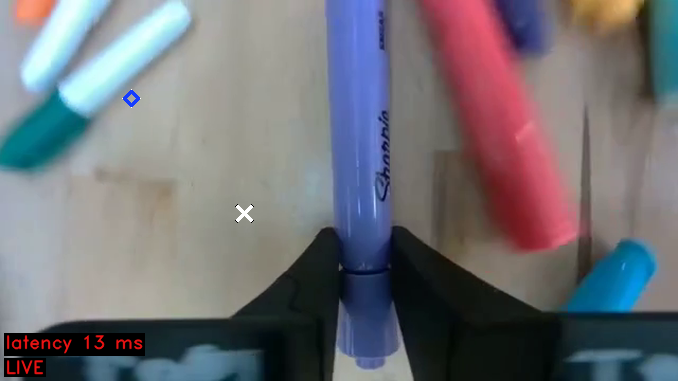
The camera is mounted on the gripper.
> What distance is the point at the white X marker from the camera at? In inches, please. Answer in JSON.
{"result_in": 4.5}
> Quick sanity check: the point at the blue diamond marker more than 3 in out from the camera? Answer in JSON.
{"result": true}
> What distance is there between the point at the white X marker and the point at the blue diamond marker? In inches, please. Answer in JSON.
{"result_in": 2.3}
